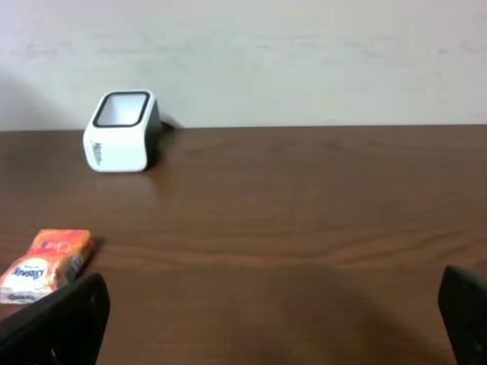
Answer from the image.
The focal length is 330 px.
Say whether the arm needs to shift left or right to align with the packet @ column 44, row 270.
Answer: Left
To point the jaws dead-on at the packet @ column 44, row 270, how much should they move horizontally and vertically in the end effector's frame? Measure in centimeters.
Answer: Left: 19.1 centimeters, down: 11.3 centimeters
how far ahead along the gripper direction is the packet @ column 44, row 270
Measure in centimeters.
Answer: Around 14.8 centimeters
